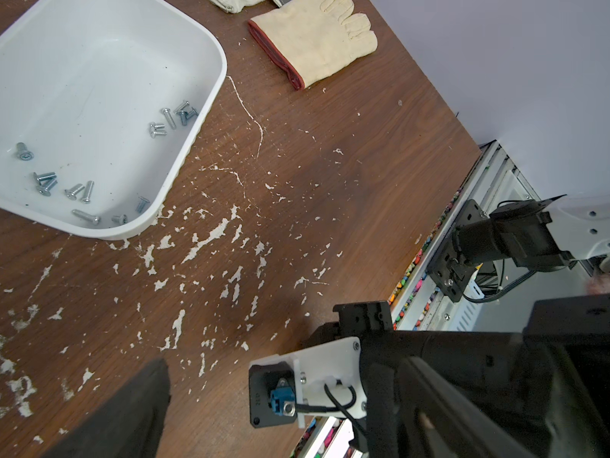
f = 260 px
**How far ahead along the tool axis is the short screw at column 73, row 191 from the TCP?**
approximately 17.4 cm

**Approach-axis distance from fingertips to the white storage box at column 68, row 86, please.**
approximately 24.5 cm

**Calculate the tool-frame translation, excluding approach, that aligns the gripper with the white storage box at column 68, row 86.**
22.8 cm left, 8.8 cm up

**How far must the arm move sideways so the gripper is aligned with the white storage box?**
22.8 cm left

